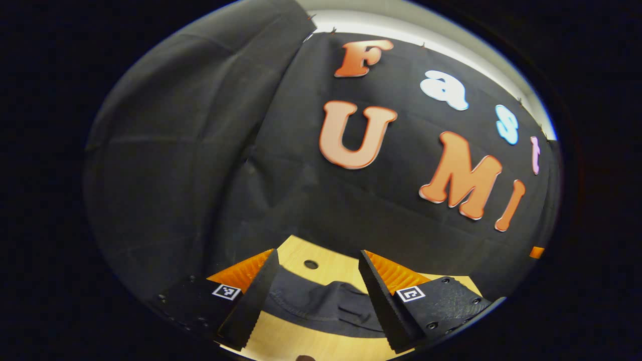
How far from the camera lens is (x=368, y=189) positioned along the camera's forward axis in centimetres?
66.1

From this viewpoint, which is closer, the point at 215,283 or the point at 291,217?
the point at 215,283

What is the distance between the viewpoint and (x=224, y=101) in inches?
17.65

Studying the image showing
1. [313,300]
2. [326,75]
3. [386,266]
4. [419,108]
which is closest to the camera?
[386,266]

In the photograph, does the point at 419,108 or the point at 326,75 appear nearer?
the point at 419,108

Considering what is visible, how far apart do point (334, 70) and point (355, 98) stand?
242mm

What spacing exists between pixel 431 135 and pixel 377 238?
1.842 ft

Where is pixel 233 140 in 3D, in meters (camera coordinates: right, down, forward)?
(-0.360, -0.205, 0.572)

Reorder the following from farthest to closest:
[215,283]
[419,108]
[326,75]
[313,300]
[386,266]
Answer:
[326,75]
[419,108]
[313,300]
[386,266]
[215,283]

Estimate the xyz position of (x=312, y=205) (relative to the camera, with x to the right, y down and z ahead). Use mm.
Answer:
(-42, 124, 803)

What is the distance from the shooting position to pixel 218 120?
0.469 metres

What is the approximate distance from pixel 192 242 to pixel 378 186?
0.844 meters

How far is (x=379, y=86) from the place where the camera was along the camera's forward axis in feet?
1.821

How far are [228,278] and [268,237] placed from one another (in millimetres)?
815

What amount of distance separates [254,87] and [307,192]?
2.053ft

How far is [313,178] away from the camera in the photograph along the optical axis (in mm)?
774

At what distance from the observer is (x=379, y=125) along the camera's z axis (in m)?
0.588

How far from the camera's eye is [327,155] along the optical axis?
72.5 cm

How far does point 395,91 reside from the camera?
0.526m

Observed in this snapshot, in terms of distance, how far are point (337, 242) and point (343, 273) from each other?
231 mm

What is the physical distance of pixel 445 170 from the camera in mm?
491

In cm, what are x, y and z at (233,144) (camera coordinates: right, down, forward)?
(-36.3, -18.8, 58.1)

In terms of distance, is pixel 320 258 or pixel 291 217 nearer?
pixel 320 258
